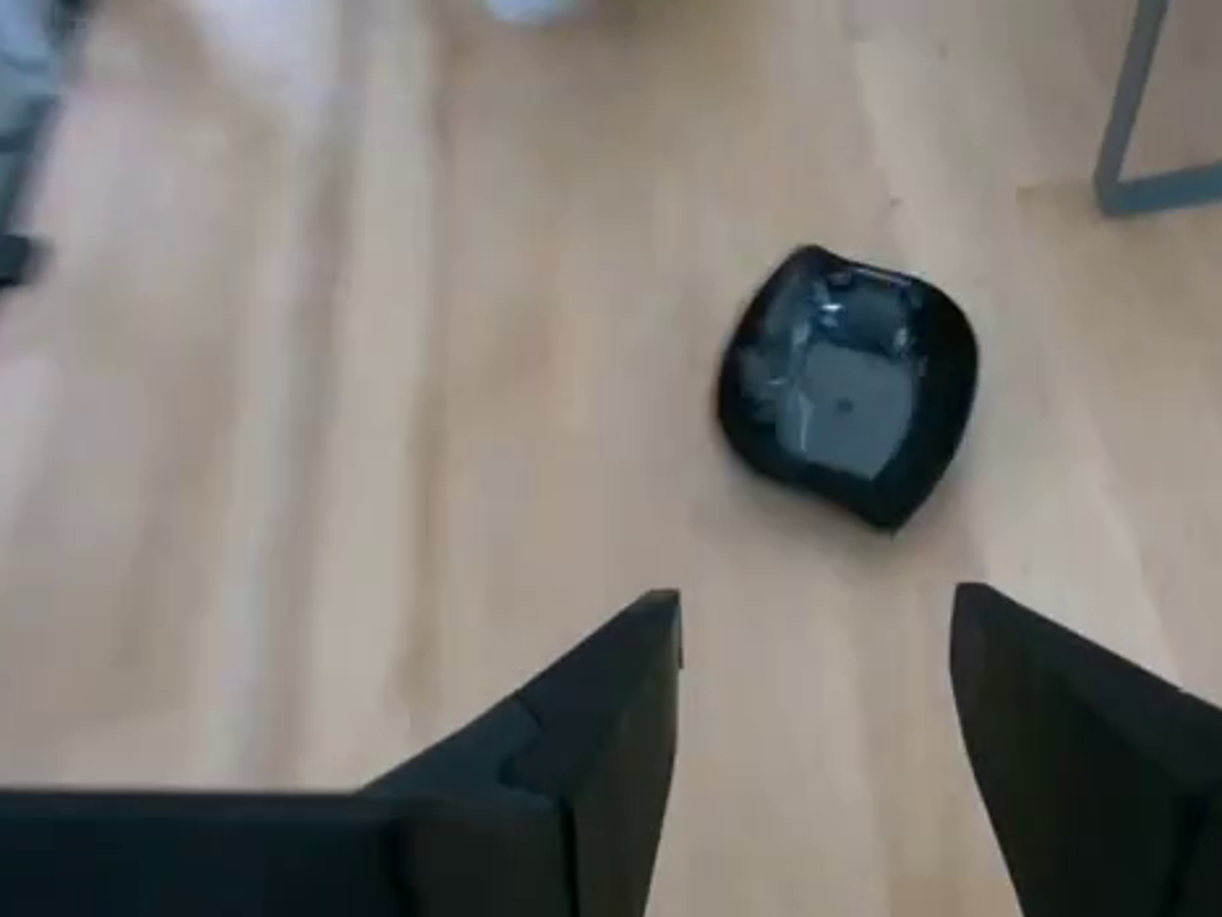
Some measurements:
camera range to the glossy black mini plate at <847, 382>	28.5 centimetres
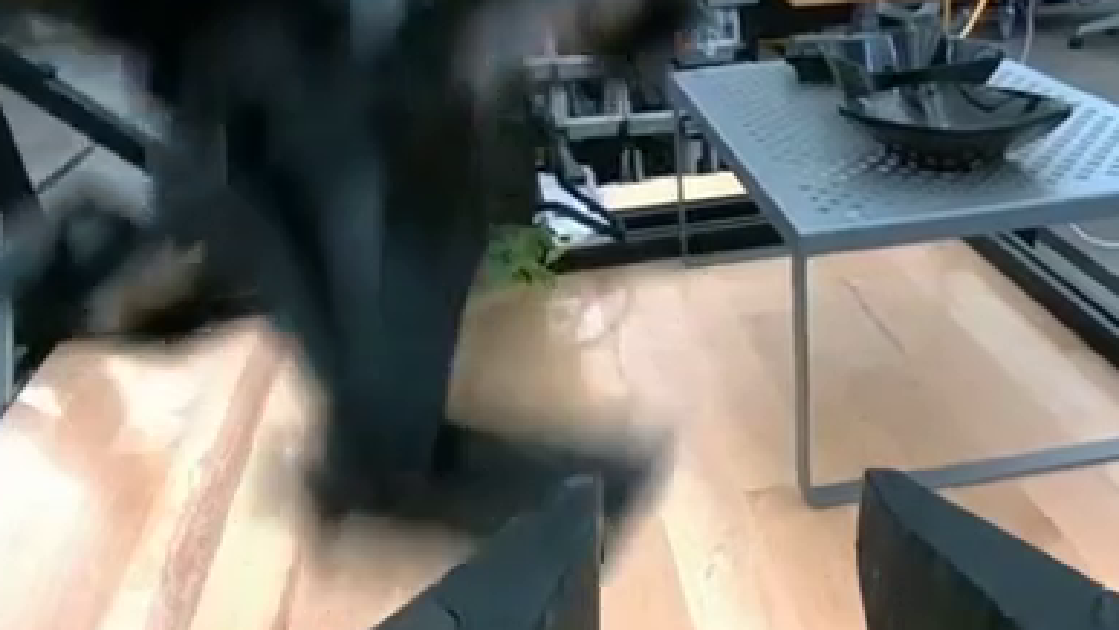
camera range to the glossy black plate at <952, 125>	45.0 centimetres
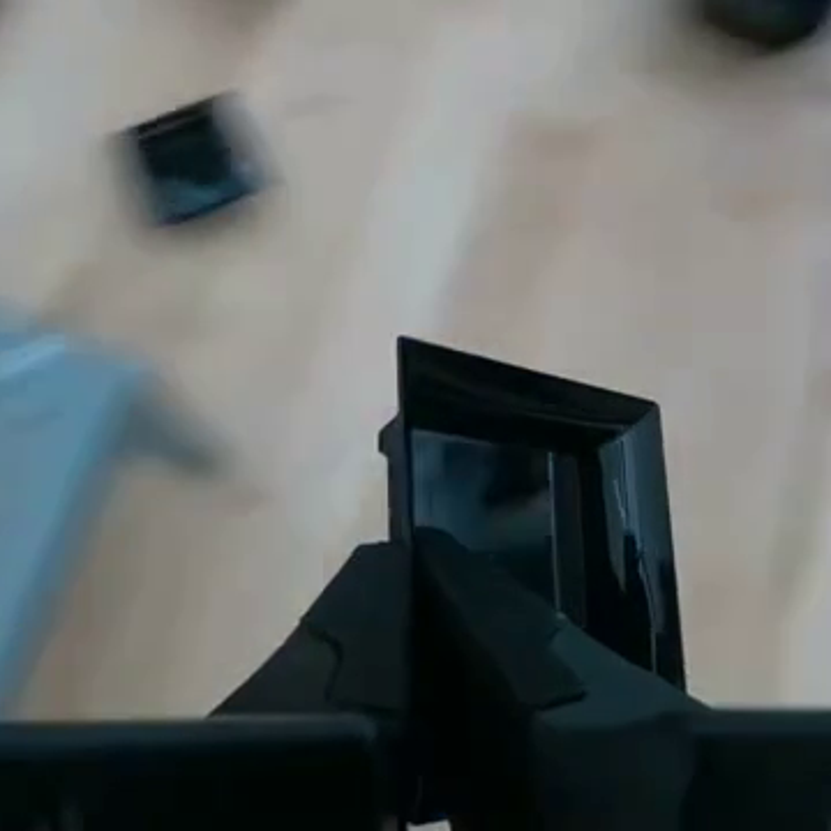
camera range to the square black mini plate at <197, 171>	39.1 centimetres
